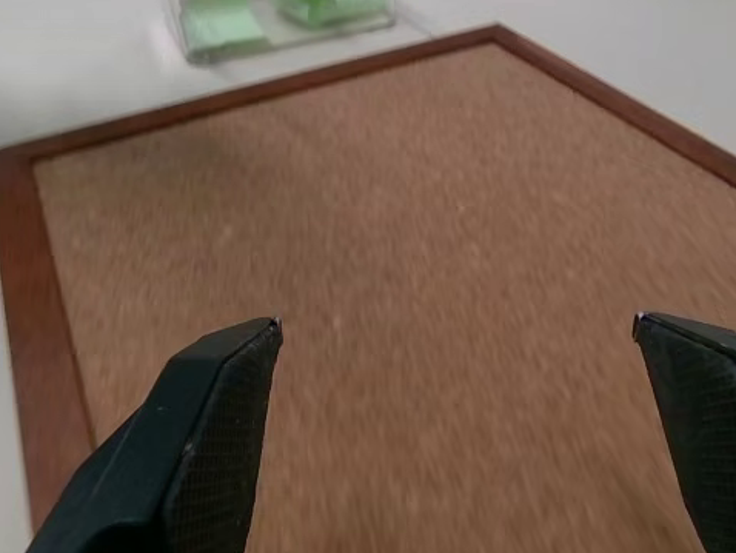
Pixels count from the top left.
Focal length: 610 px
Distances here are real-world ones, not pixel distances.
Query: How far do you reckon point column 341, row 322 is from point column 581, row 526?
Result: 9.2 cm
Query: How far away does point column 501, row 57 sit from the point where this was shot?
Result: 34.0 cm
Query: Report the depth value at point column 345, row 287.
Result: 20.6 cm
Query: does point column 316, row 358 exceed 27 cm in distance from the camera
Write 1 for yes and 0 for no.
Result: 0
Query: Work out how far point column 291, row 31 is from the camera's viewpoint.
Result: 38.5 cm
